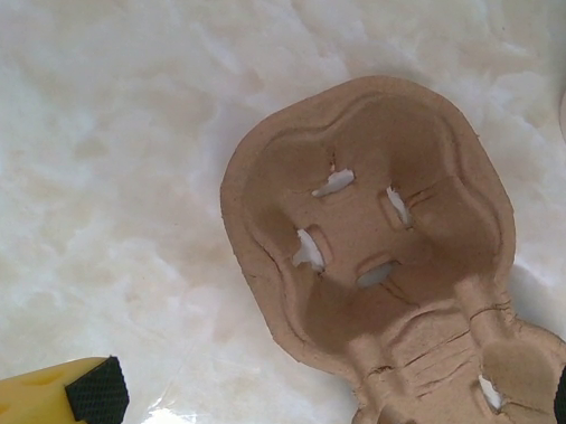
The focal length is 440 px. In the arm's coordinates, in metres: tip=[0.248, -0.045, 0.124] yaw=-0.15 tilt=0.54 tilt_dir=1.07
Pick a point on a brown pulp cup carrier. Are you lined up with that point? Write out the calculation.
Brown pulp cup carrier: at (378, 275)
Going straight down, the gripper lands at: (301, 324)
Offset right in the picture ≈ 0.042 m
Offset up in the picture ≈ 0.014 m
Picture right, in the arm's axes = (cos(yaw), sin(yaw)) = (cos(-0.15), sin(-0.15)) = (0.989, -0.149)
Picture up, in the arm's axes = (-sin(yaw), cos(yaw)) = (0.149, 0.989)
Move = offset right · picture right + offset up · picture up = 0.042 · (0.989, -0.149) + 0.014 · (0.149, 0.989) = (0.044, 0.008) m
New position = tip + move = (0.248, -0.045) + (0.044, 0.008) = (0.292, -0.037) m
Length of the move = √(0.044² + 0.008²) = 0.045 m
Lined up (within 0.02 m)? 0.045 ≥ 0.02, so no
